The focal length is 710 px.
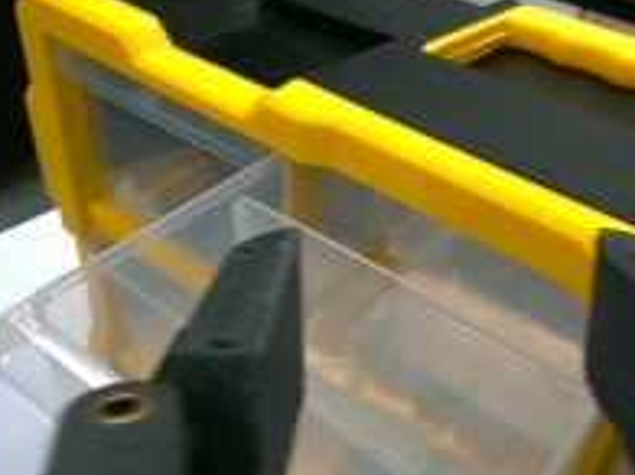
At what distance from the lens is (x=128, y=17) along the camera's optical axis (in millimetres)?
251

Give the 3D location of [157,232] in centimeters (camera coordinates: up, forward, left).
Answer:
(0.1, 19.1, 4.1)

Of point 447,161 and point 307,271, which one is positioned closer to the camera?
point 447,161

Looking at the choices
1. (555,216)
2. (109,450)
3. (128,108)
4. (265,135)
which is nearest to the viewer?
(109,450)

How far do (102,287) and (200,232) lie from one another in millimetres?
32

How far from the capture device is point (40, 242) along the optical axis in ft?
2.136

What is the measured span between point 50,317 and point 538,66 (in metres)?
0.201

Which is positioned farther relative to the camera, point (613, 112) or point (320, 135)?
point (613, 112)

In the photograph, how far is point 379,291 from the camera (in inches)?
7.47

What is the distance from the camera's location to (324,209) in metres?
0.224

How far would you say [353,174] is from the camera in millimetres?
202

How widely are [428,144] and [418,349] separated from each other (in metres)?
0.057

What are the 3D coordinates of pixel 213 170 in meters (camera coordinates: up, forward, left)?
(0.025, 0.266, 0.037)

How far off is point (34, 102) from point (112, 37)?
79 millimetres

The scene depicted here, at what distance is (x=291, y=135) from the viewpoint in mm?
207

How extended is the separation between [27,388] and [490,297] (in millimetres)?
120

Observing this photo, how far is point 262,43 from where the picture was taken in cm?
25.9

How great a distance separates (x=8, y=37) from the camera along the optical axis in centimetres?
124.7

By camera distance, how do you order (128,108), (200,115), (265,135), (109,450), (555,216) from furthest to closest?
1. (128,108)
2. (200,115)
3. (265,135)
4. (555,216)
5. (109,450)

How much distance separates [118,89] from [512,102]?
0.460ft

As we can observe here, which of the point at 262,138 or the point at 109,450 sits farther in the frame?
the point at 262,138

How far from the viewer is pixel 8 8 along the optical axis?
4.020ft

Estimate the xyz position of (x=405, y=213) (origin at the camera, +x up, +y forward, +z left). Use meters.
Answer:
(0.007, 0.208, -0.026)
